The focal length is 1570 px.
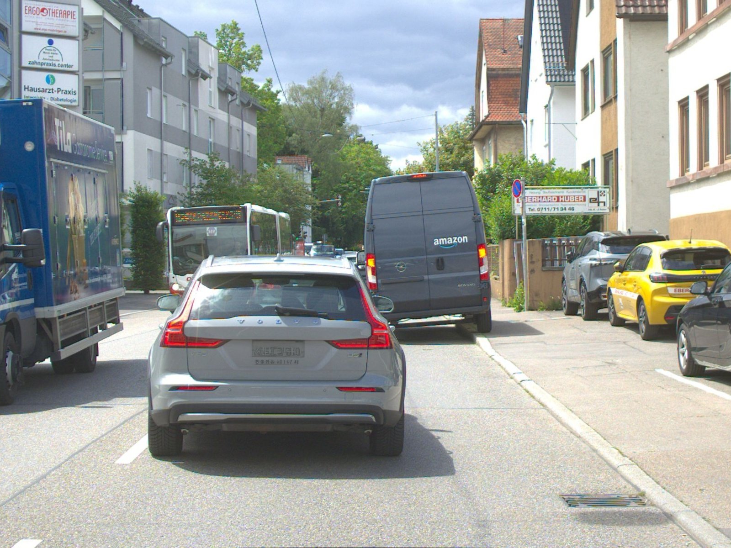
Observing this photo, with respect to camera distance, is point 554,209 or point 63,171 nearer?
point 63,171

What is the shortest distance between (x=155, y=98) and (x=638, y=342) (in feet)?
168

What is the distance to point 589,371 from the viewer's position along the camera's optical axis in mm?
19703

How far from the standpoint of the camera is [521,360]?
21.7 m

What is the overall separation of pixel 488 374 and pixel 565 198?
821 inches

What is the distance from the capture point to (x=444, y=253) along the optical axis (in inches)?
1009

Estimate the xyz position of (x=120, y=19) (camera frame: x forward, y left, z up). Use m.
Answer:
(71.09, 11.14, 11.49)

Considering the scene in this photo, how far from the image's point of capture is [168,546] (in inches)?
316

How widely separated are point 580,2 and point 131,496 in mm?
49492

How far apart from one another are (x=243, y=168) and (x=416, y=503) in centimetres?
7089

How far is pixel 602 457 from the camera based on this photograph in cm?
1176

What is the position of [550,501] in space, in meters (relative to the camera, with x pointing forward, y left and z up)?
(9.75, -1.15, -1.41)

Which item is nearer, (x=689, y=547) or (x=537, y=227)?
(x=689, y=547)

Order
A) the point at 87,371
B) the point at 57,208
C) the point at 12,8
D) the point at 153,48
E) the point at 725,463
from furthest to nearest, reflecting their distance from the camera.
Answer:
the point at 153,48 → the point at 12,8 → the point at 87,371 → the point at 57,208 → the point at 725,463

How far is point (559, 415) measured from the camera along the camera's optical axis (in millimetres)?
14876

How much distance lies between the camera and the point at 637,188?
39.4 m

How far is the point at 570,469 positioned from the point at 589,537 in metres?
2.72

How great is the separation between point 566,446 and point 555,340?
39.4 ft

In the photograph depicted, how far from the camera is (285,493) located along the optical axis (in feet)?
32.5

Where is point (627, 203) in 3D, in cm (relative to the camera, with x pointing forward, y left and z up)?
(4103, -685, 183)

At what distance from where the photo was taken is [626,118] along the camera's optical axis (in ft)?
137

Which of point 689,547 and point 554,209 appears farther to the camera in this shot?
point 554,209

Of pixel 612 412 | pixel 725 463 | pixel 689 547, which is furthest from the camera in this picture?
pixel 612 412
